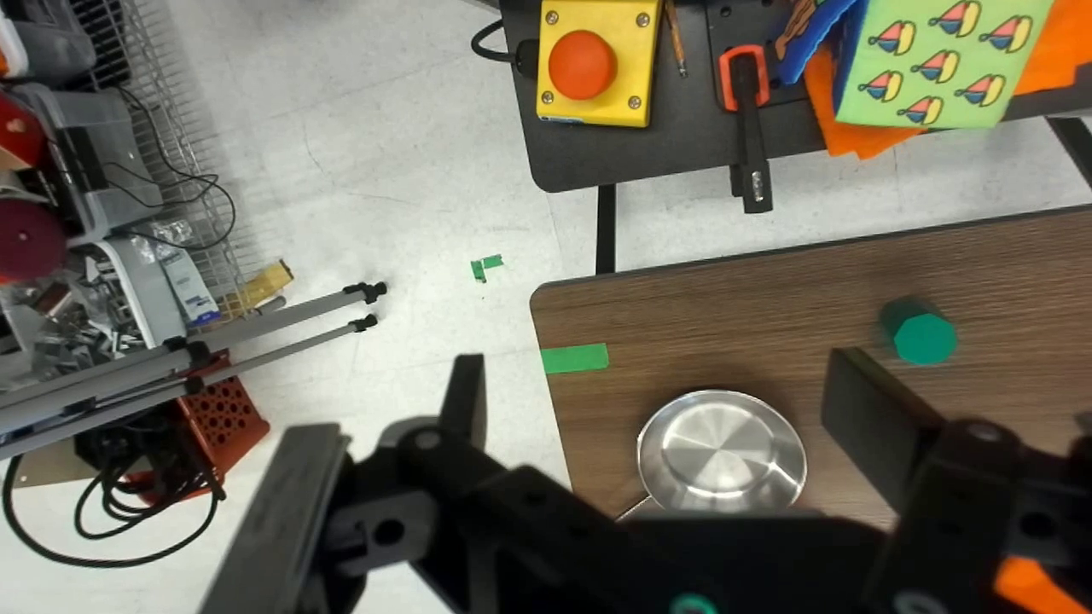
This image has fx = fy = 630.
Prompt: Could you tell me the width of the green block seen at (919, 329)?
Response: approximately 3.9 cm

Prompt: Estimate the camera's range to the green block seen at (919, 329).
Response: approximately 45.2 cm

